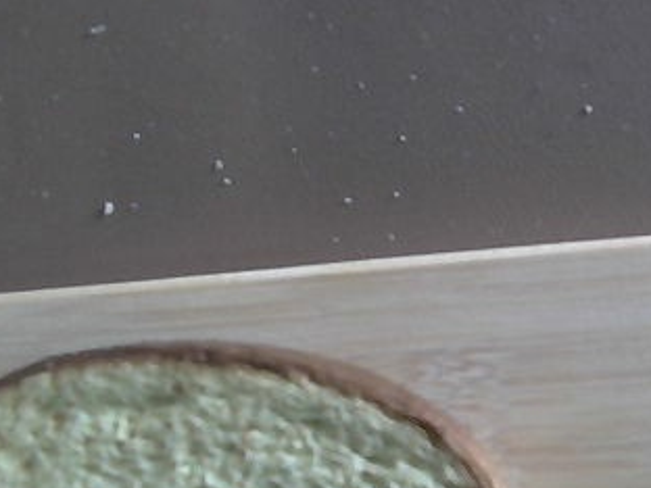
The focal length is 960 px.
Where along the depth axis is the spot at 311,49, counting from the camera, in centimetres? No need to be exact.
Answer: Maybe 20 centimetres.
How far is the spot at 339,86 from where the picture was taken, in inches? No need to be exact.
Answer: The camera is 8 inches from the spot at 339,86.
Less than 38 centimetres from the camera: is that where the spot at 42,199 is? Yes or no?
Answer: Yes
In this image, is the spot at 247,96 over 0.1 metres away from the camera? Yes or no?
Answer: Yes
